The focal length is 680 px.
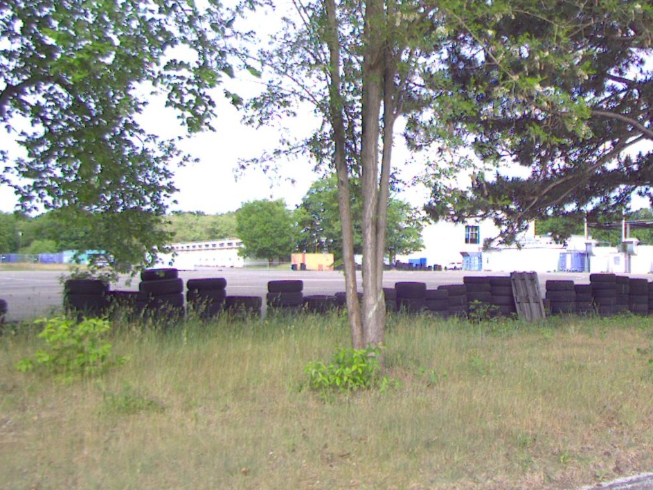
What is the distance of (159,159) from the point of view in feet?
32.9

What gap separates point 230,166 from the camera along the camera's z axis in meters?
8.13

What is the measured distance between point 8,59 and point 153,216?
302cm

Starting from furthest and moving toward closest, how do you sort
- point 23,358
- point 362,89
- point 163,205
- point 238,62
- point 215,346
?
point 163,205
point 215,346
point 23,358
point 362,89
point 238,62

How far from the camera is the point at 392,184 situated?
8.24m

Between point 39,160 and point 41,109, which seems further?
point 41,109

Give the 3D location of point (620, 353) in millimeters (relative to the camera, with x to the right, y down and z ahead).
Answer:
(3539, 1258, 7852)

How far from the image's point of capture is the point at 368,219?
6.99m

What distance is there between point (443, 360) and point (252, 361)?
7.13ft

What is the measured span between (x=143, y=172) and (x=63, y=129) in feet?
7.39

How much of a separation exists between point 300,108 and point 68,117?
2997mm

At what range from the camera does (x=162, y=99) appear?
5.50 metres

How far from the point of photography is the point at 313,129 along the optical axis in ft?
25.6

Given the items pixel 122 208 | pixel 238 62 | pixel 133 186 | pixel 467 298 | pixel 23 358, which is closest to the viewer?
pixel 238 62

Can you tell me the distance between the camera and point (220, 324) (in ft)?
32.7

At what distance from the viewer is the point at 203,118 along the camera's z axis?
571 cm

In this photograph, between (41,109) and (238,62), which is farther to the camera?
(41,109)

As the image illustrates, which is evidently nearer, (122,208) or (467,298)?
(122,208)

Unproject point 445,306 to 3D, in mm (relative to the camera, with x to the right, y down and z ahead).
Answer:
(2480, 1223, 13939)

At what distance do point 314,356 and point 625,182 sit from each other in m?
10.1

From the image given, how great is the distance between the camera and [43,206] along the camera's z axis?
807cm

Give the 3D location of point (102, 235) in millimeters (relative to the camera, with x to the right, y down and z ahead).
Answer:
(-3107, -134, 10027)

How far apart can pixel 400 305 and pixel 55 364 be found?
5.67 m
